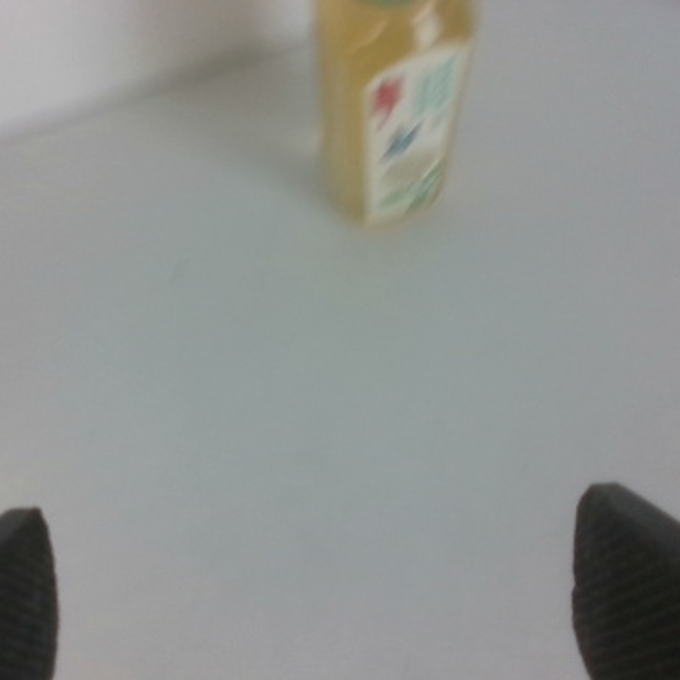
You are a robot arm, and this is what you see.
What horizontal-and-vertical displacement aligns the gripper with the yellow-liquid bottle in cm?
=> 3.8 to the right, 5.3 up
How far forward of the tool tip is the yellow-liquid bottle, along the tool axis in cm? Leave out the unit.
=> 27.4
